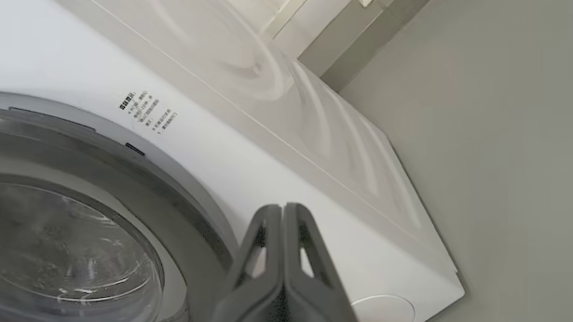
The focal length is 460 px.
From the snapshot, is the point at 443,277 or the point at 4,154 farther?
the point at 443,277

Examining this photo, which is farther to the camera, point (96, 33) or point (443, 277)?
point (443, 277)

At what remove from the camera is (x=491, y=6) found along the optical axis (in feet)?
3.286

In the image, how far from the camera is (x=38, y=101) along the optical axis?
0.423 meters

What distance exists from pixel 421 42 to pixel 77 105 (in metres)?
0.932

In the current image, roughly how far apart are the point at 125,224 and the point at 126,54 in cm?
18.1

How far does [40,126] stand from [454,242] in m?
0.586

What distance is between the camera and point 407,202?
2.344 feet

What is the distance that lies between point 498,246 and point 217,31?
1.630ft

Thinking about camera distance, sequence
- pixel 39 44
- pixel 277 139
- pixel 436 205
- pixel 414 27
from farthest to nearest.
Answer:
pixel 414 27
pixel 436 205
pixel 277 139
pixel 39 44

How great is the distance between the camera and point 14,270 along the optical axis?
1.894 ft

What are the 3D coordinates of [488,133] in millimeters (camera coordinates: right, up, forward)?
(341, 46, 789)

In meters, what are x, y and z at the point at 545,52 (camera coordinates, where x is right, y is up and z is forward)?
(0.439, 0.184, 0.797)

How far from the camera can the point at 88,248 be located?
569mm

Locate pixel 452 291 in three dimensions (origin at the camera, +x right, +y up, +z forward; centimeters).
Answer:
(21.8, -17.4, 60.4)

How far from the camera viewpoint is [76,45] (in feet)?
1.302

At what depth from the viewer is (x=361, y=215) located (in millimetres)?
531

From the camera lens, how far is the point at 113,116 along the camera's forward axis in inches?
17.09

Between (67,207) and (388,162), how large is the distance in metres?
0.537

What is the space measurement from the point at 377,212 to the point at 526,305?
21.5cm

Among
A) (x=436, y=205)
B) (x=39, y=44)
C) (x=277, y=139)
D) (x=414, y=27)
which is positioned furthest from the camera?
(x=414, y=27)

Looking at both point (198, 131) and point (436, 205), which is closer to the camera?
point (198, 131)

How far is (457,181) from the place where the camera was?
78.1cm
